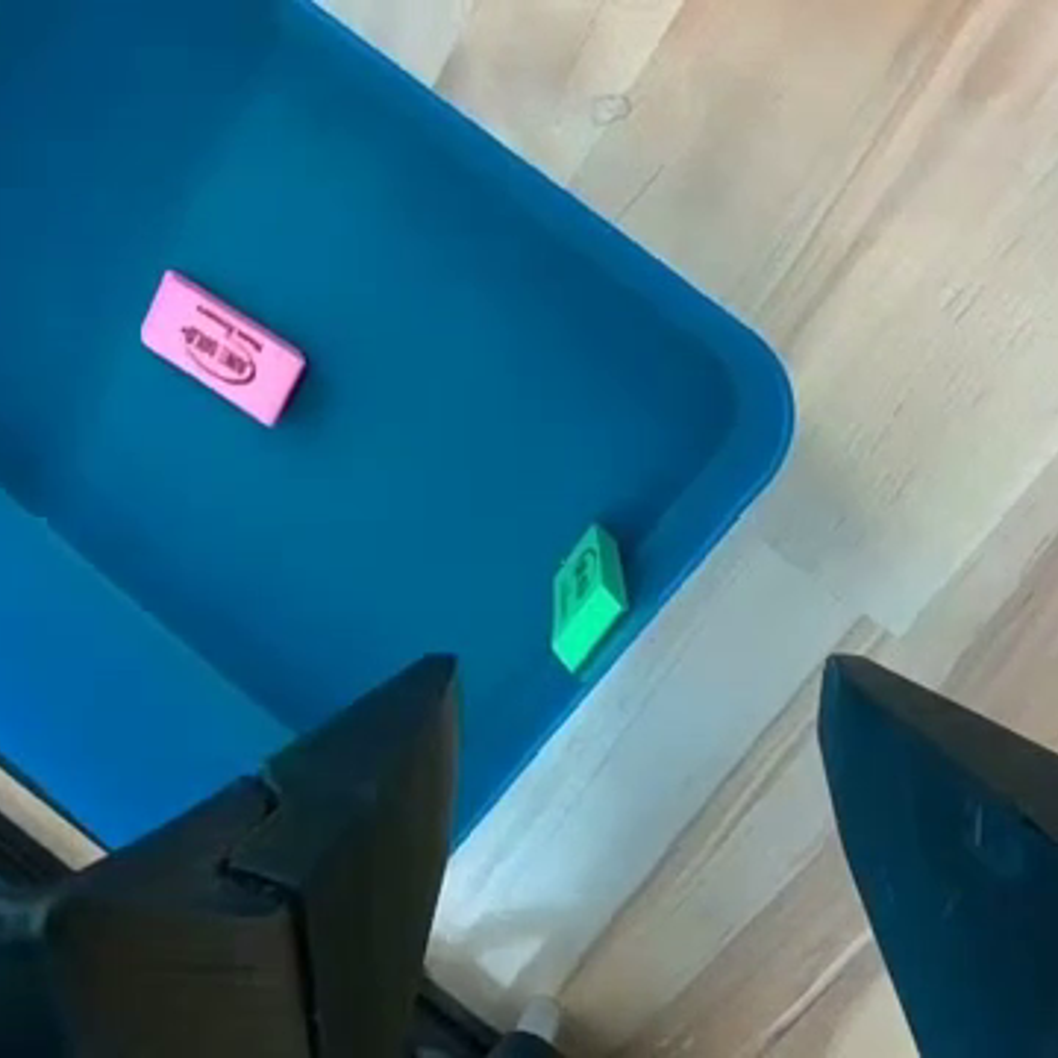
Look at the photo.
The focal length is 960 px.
<question>If this photo were printed as a transparency, would the pink eraser located at (227,351) appear on the left or right when viewed face-up?</question>
<answer>Left.</answer>
<question>Two claims: the pink eraser located at (227,351) is to the left of the green eraser located at (586,601), or the pink eraser located at (227,351) is to the right of the green eraser located at (586,601), from the camera's view. Which direction appears in the true claim: right or left?</question>
<answer>Left.</answer>
<question>For a narrow frame that holds only half the photo, right or left, which half should go in so the part of the blue bin located at (333,442) is excluded?</question>
<answer>Right.</answer>
